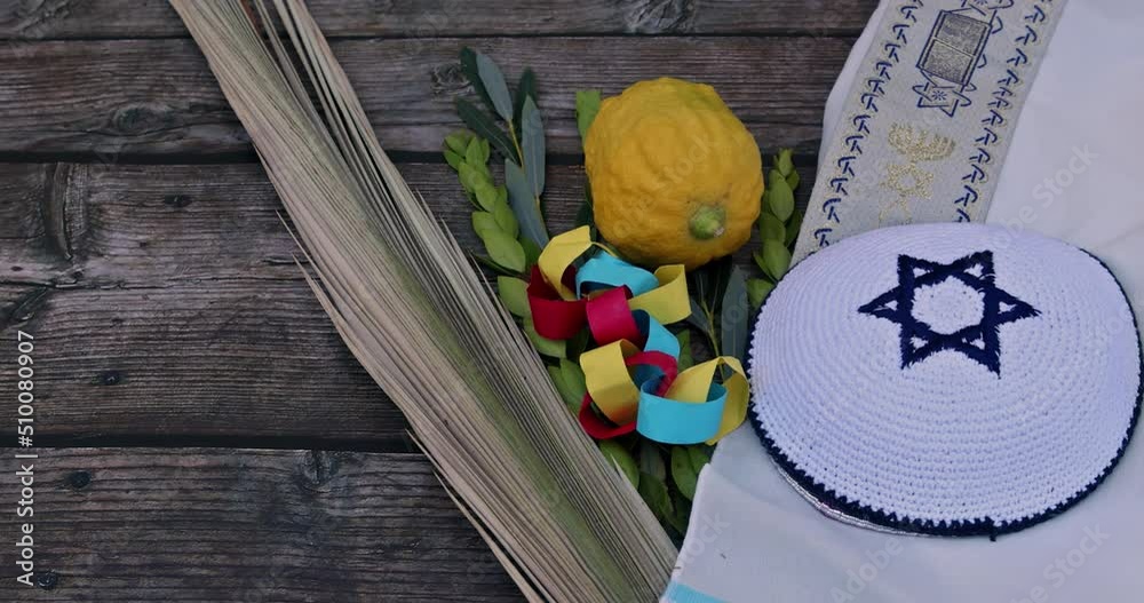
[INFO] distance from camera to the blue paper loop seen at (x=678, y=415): 58 centimetres.
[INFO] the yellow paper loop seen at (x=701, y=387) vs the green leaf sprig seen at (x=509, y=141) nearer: The yellow paper loop.
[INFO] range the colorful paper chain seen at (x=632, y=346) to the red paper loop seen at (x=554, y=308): 4 centimetres.
